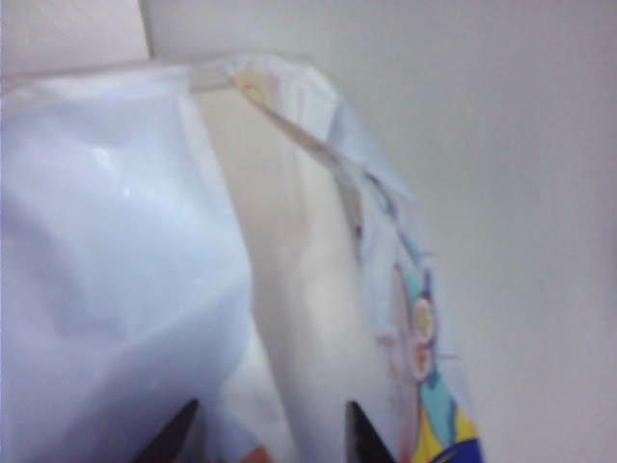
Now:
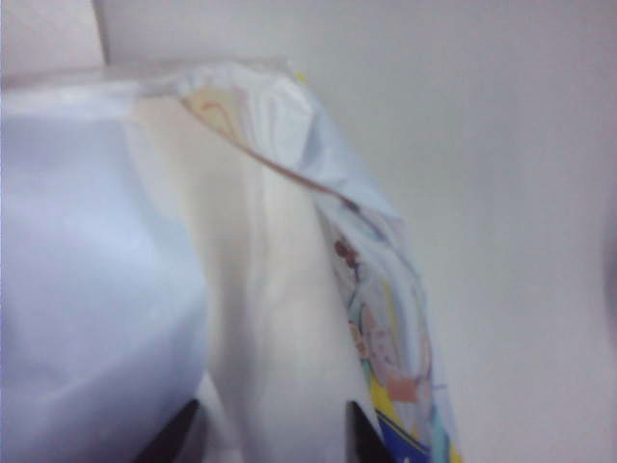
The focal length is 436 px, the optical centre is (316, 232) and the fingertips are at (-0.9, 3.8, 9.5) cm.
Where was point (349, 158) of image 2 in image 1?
[370, 146]
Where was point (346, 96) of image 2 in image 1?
[368, 94]
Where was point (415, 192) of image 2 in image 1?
[433, 187]
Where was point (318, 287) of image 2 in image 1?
[345, 271]
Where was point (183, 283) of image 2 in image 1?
[228, 257]
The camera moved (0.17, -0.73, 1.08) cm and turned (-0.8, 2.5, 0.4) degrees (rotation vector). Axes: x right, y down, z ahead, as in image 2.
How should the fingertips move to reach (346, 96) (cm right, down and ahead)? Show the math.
Match in image 1: (368, 94)
Lens distortion: small
Without the rotation = (368, 94) rotated by (0.8, -2.5, -0.4) degrees = (348, 88)
Shift in y = 88 - 96 = -8 px, too small to triangulate
Estimated depth ≈ 16.5 cm
Right of the camera = (x - centre x) · depth / focal length = (346 - 316) · 16.5 / 436 = 1.1 cm
Down from the camera = (y - centre y) · depth / focal length = (96 - 232) · 16.5 / 436 = -5.1 cm
From the fingertips = (right, down, depth) - fingertips = (1.1, -5.1, 16.5) - (-0.9, 3.8, 9.5) = (2.0, -8.9, 7.0) cm
If I closed now, would that point be between the fingertips? no
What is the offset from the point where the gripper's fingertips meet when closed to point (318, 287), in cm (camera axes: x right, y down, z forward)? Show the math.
Match in image 1: (345, 271)
Lens distortion: small
Without the rotation = (345, 271) rotated by (0.8, -2.5, -0.4) degrees = (326, 265)
Shift in y = 265 - 287 = -22 px
Pixels from centre = 265 - 232 = 33 px
Depth = (focal length · move down - pixels from centre · move ahead) / shift = (436 · (-0.73) - 33 · 1.08) / (-22) = (-318.28 - 35.64) / (-22) = -353.92 / (-22) = 16.1 cm
Right of the camera = (x - centre x) · depth / focal length = (318 - 316) · 16.1 / 436 = 0.1 cm
Down from the camera = (y - centre y) · depth / focal length = (287 - 232) · 16.1 / 436 = 2.0 cm
From the fingertips = (right, down, depth) - fingertips = (0.1, 2.0, 16.1) - (-0.9, 3.8, 9.5) = (1.0, -1.8, 6.6) cm
If I closed now, would that point be between the fingertips? no
